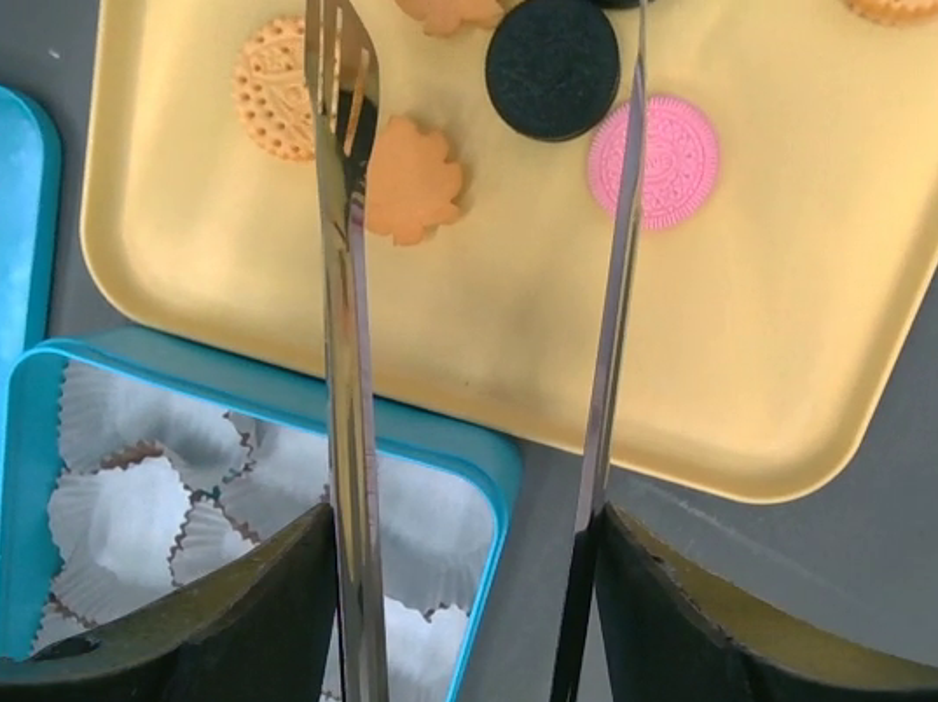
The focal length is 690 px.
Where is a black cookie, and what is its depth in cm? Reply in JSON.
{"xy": [551, 65], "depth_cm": 22.8}
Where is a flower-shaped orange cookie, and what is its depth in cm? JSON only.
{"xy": [416, 184], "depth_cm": 24.3}
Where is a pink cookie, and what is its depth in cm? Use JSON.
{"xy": [683, 158], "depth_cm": 23.5}
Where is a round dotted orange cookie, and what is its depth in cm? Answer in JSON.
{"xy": [271, 95], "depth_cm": 24.5}
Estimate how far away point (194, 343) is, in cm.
27.5
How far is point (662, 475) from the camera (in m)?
0.260
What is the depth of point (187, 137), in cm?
26.3
